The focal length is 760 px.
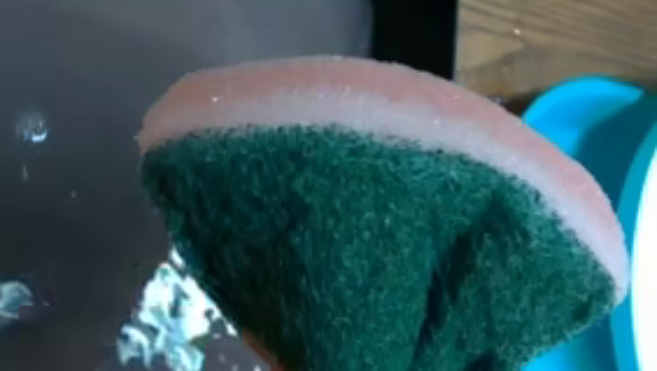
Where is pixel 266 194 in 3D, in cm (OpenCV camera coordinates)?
(-0.6, 0.1, 7.1)

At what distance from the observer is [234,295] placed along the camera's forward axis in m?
0.08

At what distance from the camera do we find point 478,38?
26.3 centimetres

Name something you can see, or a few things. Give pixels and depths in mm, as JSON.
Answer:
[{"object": "sponge", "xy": [378, 246], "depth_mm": 72}]

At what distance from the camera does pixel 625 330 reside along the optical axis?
9.12 inches

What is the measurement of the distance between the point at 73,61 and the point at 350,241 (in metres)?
0.15

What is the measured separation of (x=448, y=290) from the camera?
0.07 m

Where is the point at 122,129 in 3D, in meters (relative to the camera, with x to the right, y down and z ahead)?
(-0.055, -0.015, 0.206)

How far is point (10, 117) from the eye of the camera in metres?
0.20

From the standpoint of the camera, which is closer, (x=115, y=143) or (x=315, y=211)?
(x=315, y=211)

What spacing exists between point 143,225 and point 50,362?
0.04 metres

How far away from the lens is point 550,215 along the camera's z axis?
0.232 feet

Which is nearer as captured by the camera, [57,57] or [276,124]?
[276,124]

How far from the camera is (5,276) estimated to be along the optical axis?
19.0 cm

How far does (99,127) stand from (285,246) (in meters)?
0.14

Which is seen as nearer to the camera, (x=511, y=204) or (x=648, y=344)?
(x=511, y=204)

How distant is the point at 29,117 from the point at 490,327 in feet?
0.51

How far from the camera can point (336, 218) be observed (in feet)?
0.23
